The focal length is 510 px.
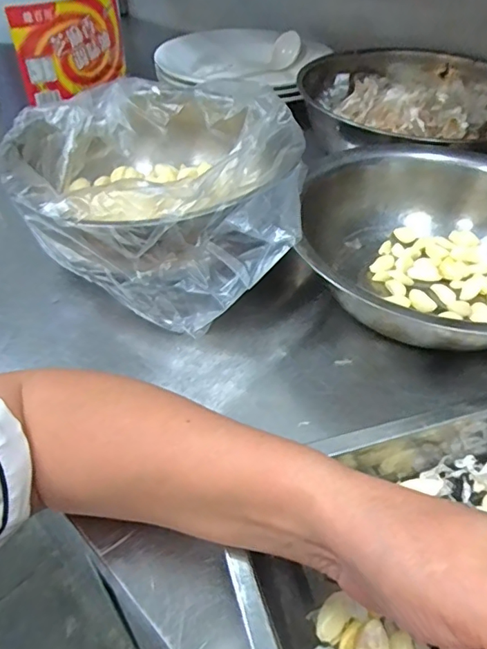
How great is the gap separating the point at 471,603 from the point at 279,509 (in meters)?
0.085

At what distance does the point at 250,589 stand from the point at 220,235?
26.4cm

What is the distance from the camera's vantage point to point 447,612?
0.171m

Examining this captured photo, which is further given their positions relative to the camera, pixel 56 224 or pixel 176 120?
pixel 176 120

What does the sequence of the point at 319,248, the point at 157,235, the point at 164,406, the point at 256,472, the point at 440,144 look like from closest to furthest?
the point at 256,472 → the point at 164,406 → the point at 157,235 → the point at 319,248 → the point at 440,144

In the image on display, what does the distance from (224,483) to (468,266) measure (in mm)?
379

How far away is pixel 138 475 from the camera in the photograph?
0.859 ft

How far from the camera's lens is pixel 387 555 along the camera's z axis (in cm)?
18.6

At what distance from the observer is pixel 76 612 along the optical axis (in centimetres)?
107.3

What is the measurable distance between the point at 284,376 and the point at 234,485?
0.618 feet

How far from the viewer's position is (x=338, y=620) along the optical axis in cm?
28.0

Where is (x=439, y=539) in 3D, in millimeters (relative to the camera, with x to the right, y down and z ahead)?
(70, 77, 185)

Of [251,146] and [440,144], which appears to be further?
[440,144]

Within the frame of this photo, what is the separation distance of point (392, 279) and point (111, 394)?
12.05 inches

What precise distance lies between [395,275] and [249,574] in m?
0.327

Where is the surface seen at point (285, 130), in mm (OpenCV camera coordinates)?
(39, -182, 468)

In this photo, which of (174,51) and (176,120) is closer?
(176,120)

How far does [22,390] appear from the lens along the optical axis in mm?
298

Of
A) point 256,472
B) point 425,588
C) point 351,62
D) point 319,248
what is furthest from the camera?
point 351,62

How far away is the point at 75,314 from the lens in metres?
0.490

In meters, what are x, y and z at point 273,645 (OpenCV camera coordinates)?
(0.014, 0.146, 0.237)

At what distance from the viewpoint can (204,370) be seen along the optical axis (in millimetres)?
435

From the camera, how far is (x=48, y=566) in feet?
3.728
